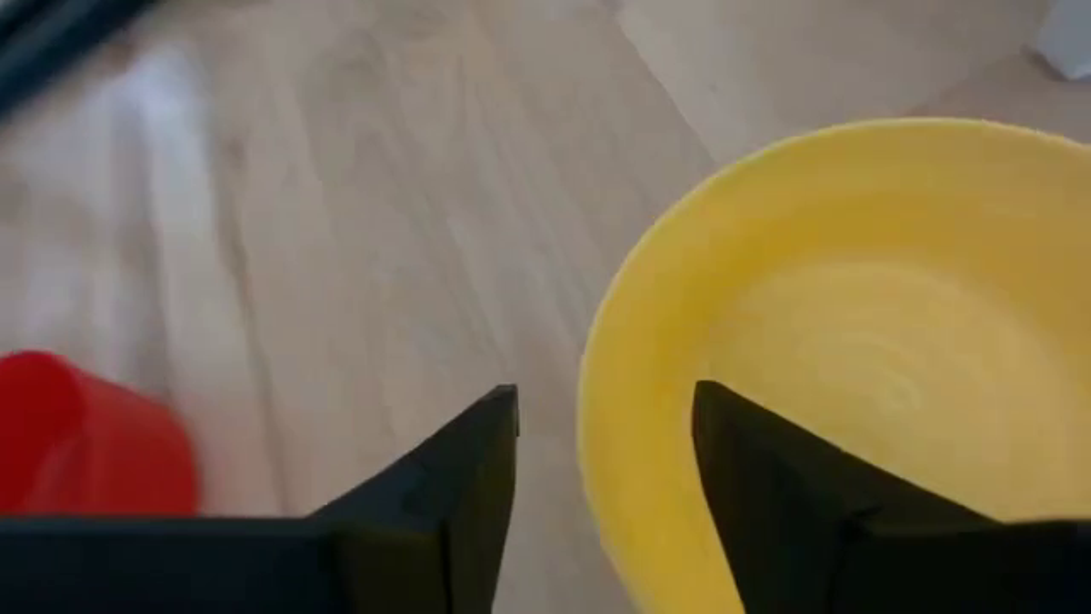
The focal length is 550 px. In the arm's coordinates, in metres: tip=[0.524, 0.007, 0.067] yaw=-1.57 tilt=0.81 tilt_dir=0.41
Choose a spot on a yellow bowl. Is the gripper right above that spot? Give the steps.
Yellow bowl: pixel (858, 282)
Going straight down, the gripper lands at: (636, 426)
Error right in the picture ≈ 0.056 m
Error up in the picture ≈ 0.036 m
Picture right, in the arm's axes = (cos(yaw), sin(yaw)) = (cos(-1.57), sin(-1.57)) = (0.001, -1.000)
Picture up, in the arm's axes = (-sin(yaw), cos(yaw)) = (1.000, 0.001)
Move = error right × picture right + error up × picture up = 0.056 × (0.001, -1.000) + 0.036 × (1.000, 0.001) = (0.036, -0.056) m
Goal = tip + move = (0.524, 0.007) + (0.036, -0.056) = (0.560, -0.049) m
Distance to move = √(0.036² + (-0.056)²) = 0.067 m
Lined up (within 0.02 m)? 0.067 ≥ 0.02, so no
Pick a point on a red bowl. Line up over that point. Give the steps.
Red bowl: pixel (74, 434)
Going straight down, the gripper lands at: (636, 426)
Error right in the picture ≈ -0.251 m
Error up in the picture ≈ 0.012 m
Picture right, in the arm's axes = (cos(yaw), sin(yaw)) = (cos(-1.57), sin(-1.57)) = (0.001, -1.000)
Picture up, in the arm's axes = (-sin(yaw), cos(yaw)) = (1.000, 0.001)
Move = error right × picture right + error up × picture up = -0.251 × (0.001, -1.000) + 0.012 × (1.000, 0.001) = (0.012, 0.251) m
Goal = tip + move = (0.524, 0.007) + (0.012, 0.251) = (0.536, 0.258) m
Distance to move = √(0.012² + 0.251²) = 0.251 m
Lined up already (within 0.02 m)? 0.251 ≥ 0.02, so no
